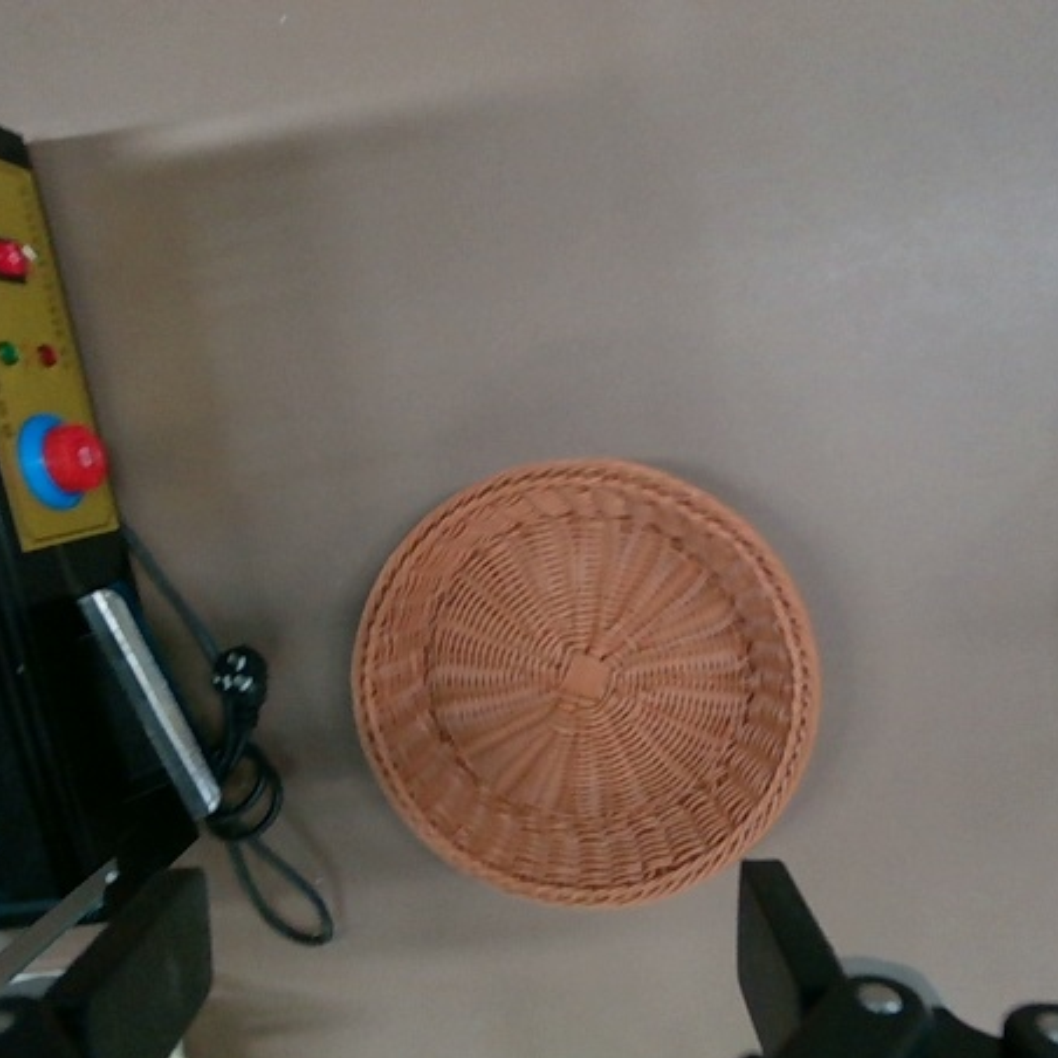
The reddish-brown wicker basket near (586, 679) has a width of 29.1 cm.
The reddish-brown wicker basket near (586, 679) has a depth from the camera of 60.9 cm.
